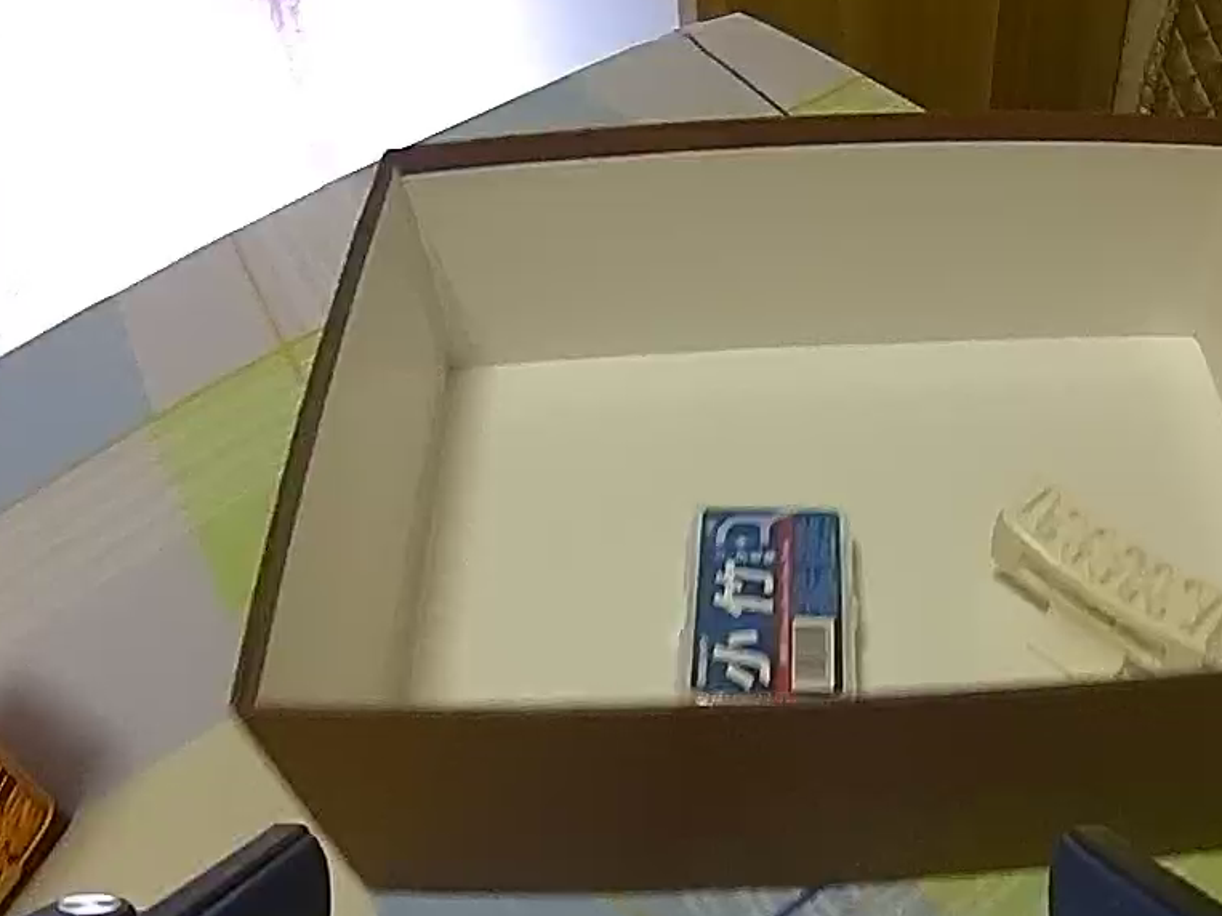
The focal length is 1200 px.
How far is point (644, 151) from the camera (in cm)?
42.6
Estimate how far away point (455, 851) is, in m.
0.337
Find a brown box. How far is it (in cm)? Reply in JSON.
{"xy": [580, 340], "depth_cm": 50.2}
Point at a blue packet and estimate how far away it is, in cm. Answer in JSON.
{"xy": [767, 572], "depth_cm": 40.0}
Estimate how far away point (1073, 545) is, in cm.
38.2
